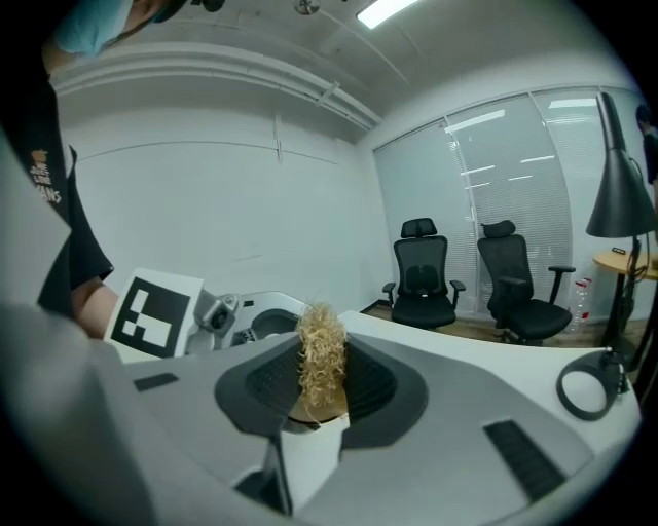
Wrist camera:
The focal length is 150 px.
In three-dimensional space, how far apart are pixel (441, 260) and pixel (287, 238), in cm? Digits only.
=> 147
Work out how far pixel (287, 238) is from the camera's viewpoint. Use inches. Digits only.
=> 58
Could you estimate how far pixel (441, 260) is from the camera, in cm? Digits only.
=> 125
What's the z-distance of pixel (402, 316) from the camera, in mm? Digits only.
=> 1106
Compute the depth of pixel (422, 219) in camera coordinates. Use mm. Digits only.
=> 1359
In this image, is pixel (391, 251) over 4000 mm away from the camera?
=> No.
